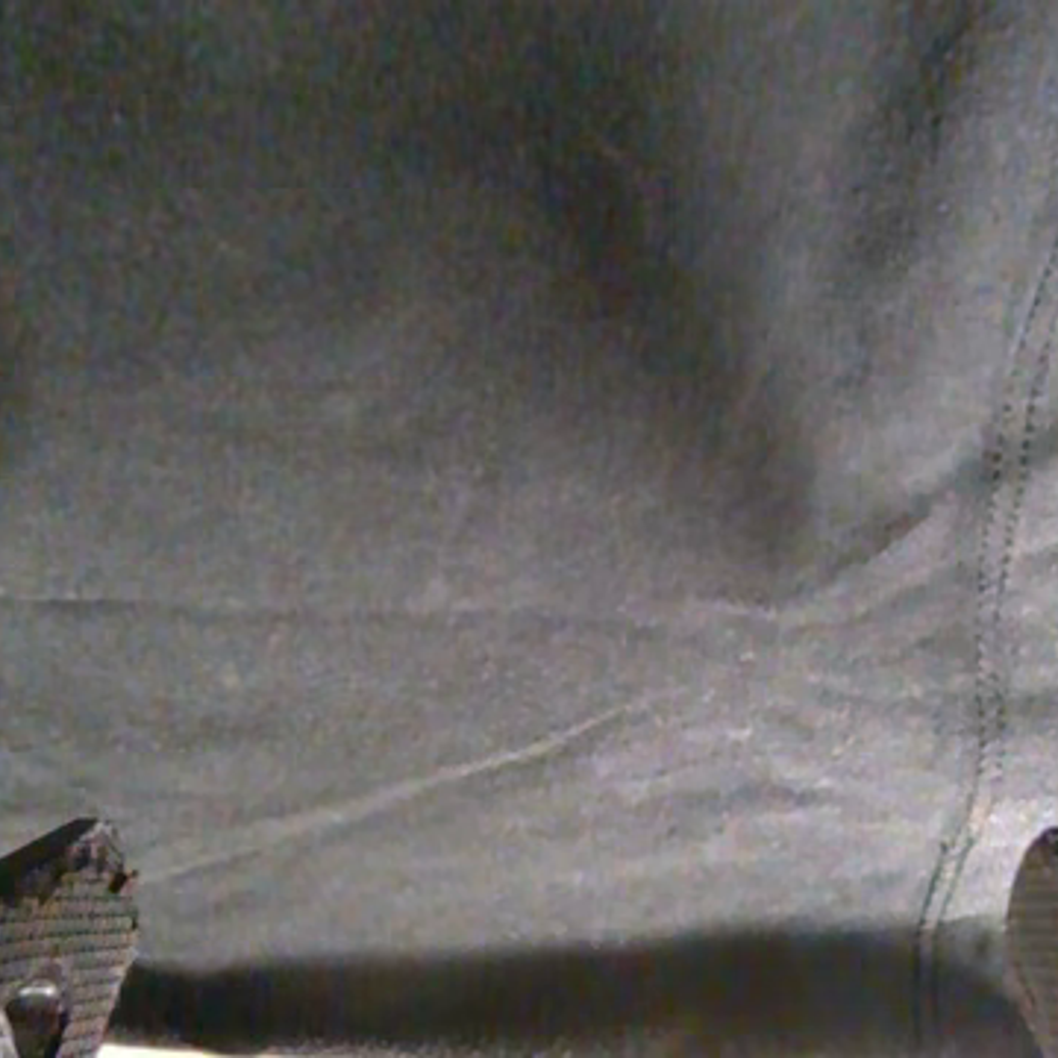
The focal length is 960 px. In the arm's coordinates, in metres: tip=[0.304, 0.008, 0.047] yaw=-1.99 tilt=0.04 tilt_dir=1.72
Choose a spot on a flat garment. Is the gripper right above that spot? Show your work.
Flat garment: pixel (465, 442)
Going straight down, the gripper lands at: (584, 611)
Offset right in the image: about -0.017 m
Offset up in the image: about 0.026 m
Image right, in the arm's axes = (cos(yaw), sin(yaw)) = (cos(-1.99), sin(-1.99)) = (-0.407, -0.913)
Image up, in the arm's axes = (-sin(yaw), cos(yaw)) = (0.913, -0.407)
Move = offset right * image right + offset up * image up = -0.017 * (-0.407, -0.913) + 0.026 * (0.913, -0.407) = (0.031, 0.005) m
Target = tip + move = (0.304, 0.008) + (0.031, 0.005) = (0.335, 0.013) m
Length of the move = sqrt(0.031^2 + 0.005^2) = 0.031 m
Lined up (within 0.02 m)? 0.031 >= 0.02, so no
